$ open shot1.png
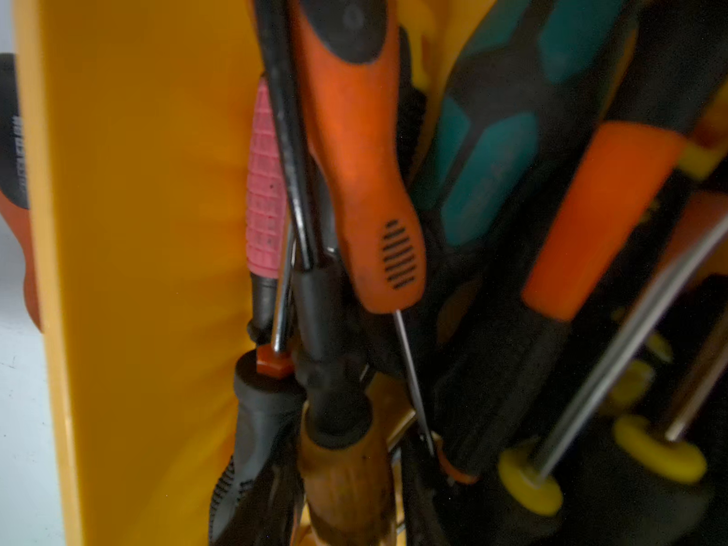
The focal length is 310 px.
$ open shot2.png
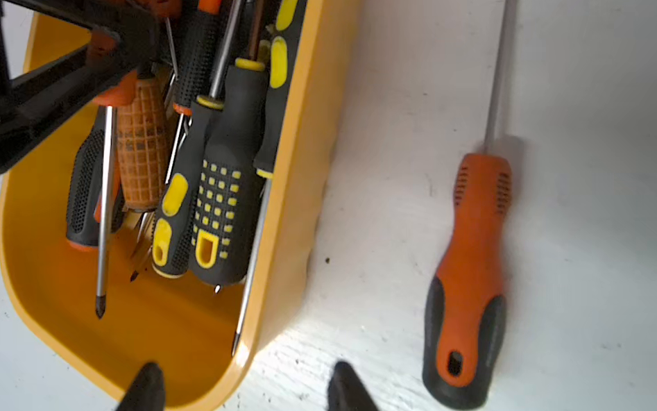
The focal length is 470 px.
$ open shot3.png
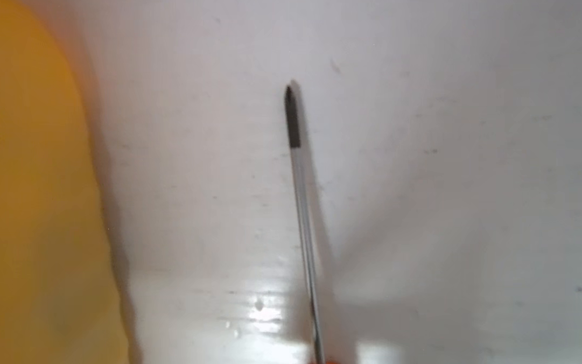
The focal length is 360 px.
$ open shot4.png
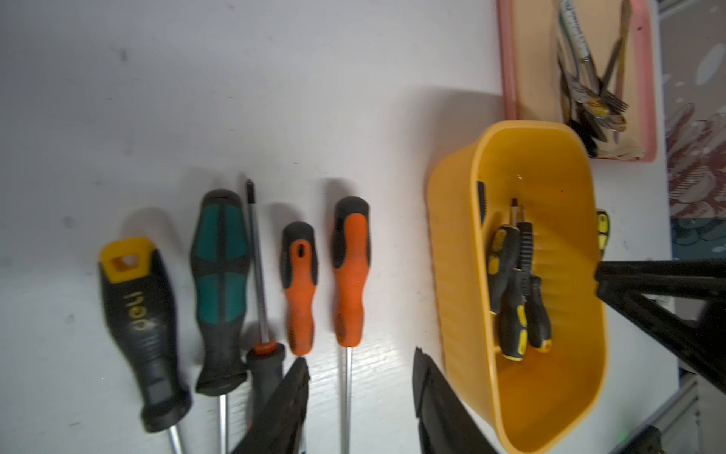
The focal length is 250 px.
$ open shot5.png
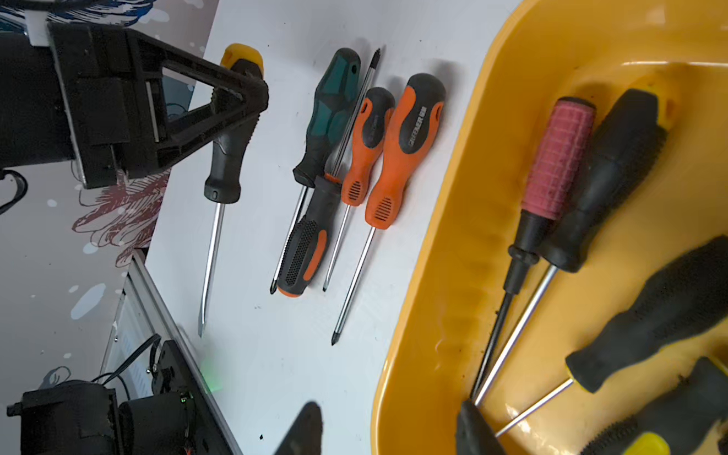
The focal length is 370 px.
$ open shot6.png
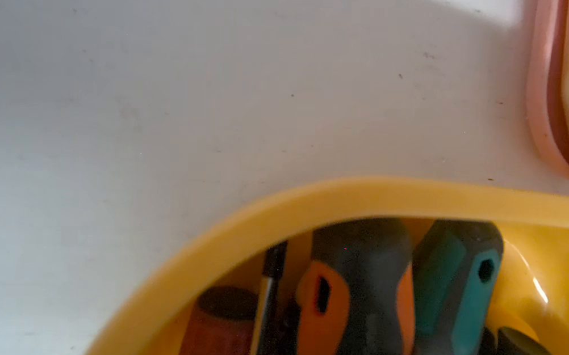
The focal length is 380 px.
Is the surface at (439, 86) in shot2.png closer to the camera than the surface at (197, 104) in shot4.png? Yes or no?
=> no
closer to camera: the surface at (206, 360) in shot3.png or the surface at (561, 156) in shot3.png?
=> the surface at (561, 156) in shot3.png
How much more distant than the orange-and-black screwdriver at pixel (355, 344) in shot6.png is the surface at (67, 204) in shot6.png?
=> 4.0 cm
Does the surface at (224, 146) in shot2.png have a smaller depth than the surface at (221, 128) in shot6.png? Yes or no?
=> no
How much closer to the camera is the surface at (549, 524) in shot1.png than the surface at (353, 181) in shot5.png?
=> 19.5 cm
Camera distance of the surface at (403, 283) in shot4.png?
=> 22.3 cm
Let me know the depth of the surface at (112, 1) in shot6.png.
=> 10.8 cm
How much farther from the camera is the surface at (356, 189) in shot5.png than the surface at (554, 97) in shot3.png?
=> 19.3 cm
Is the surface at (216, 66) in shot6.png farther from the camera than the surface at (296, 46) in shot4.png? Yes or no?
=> no
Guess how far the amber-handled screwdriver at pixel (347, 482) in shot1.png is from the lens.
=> 7.4 cm
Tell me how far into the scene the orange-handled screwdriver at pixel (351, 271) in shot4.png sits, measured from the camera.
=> 17.4 cm
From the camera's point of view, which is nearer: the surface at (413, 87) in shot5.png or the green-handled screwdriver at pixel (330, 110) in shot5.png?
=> the surface at (413, 87) in shot5.png
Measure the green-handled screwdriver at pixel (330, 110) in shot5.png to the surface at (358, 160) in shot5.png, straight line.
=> 4.6 cm
